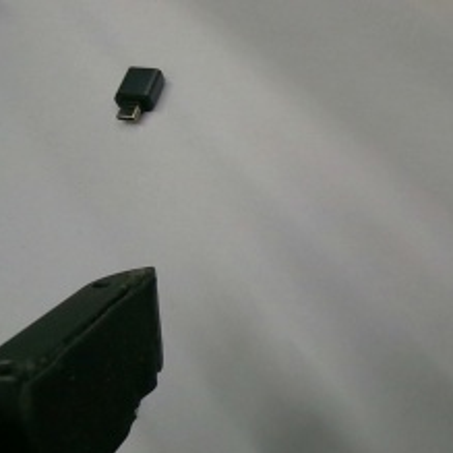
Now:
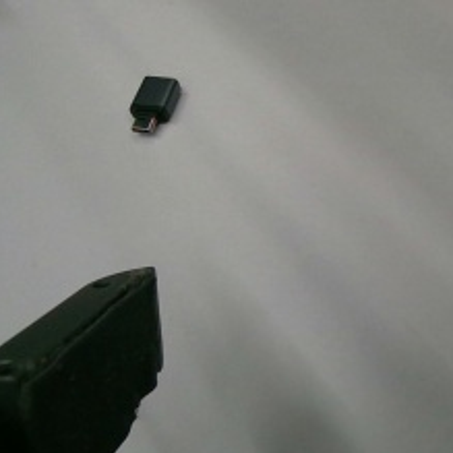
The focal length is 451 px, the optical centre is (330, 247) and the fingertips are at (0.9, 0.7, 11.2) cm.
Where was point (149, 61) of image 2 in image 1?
[133, 53]
